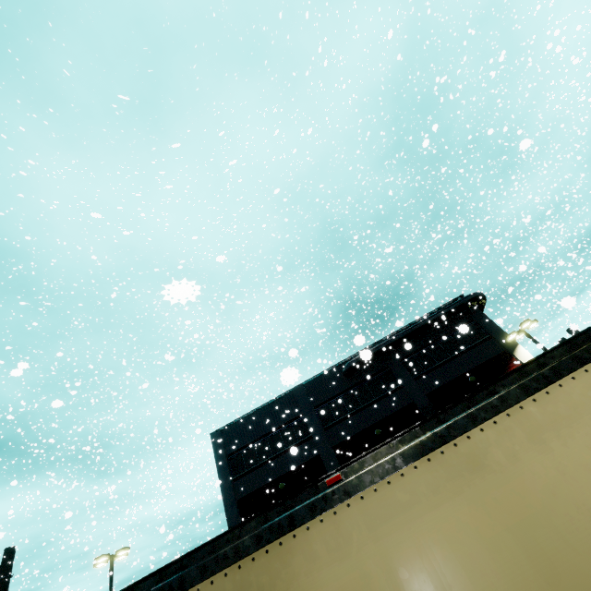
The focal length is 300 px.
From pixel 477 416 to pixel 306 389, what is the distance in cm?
2397

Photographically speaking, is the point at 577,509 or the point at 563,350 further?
the point at 563,350

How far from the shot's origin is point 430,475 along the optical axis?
2.26m

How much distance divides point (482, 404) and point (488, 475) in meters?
0.50

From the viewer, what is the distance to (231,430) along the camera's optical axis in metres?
25.1

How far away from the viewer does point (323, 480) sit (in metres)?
2.49

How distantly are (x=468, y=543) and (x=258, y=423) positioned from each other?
24.9 metres

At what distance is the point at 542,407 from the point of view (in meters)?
2.30

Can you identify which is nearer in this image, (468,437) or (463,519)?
(463,519)

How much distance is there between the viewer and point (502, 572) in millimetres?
1863

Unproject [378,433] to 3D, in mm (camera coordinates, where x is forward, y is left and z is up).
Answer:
(21469, -6005, -10030)

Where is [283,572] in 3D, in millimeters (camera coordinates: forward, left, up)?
(2186, 85, -2046)

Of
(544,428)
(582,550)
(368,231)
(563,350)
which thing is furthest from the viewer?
(368,231)

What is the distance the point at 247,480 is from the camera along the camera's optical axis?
2241 cm

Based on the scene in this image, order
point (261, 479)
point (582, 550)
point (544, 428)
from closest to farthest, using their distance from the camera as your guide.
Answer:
1. point (582, 550)
2. point (544, 428)
3. point (261, 479)

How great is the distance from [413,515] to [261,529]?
118 centimetres

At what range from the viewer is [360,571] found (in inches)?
81.2

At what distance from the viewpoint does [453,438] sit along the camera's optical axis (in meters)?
2.34

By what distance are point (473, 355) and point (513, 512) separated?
24362 millimetres

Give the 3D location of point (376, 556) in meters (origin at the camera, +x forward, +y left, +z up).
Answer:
(2.08, -0.57, -1.84)

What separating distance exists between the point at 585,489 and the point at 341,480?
164 centimetres

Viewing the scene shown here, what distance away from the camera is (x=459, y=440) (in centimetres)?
234
